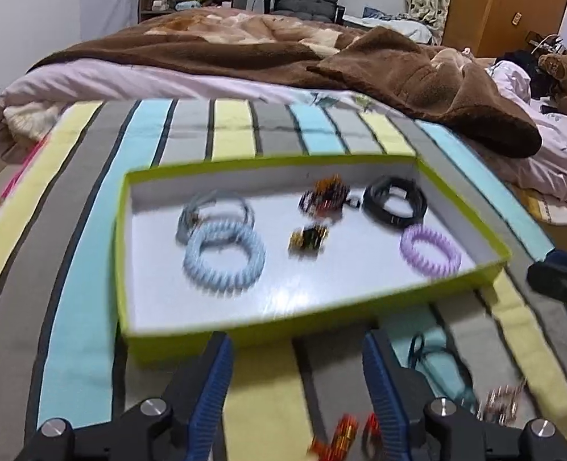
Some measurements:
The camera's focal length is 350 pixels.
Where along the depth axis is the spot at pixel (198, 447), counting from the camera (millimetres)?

The camera is 70 millimetres from the spot at pixel (198, 447).

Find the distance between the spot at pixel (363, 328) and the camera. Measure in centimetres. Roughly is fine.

Its depth is about 21 centimetres.

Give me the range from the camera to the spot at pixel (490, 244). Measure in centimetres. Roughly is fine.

26 centimetres or so.

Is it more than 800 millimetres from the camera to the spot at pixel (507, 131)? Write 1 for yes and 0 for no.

0

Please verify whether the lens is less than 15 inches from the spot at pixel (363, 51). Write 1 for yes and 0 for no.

0

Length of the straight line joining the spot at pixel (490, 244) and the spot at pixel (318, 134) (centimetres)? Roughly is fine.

The distance is about 24 centimetres.

